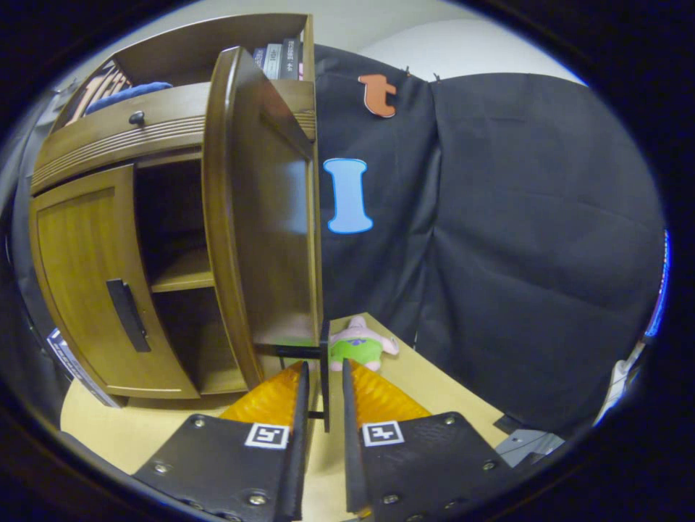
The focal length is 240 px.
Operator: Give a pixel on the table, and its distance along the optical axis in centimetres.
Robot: [431, 385], 46.8cm
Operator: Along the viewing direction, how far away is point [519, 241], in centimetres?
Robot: 66.3cm
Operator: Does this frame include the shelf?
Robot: yes
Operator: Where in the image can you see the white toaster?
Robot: no white toaster visible
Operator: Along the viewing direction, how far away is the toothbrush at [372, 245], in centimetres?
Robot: toothbrush not visible
